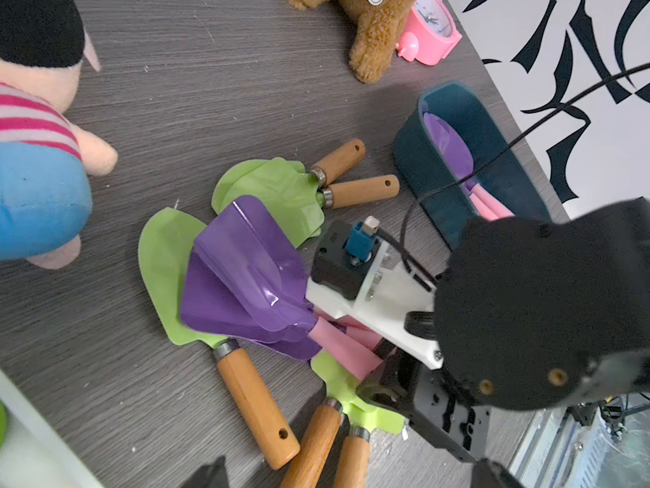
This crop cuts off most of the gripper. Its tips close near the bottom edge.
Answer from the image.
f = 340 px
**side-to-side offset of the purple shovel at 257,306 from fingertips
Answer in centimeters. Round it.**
Probably 6 centimeters left.

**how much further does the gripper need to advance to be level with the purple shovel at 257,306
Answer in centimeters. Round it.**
14 centimeters more.

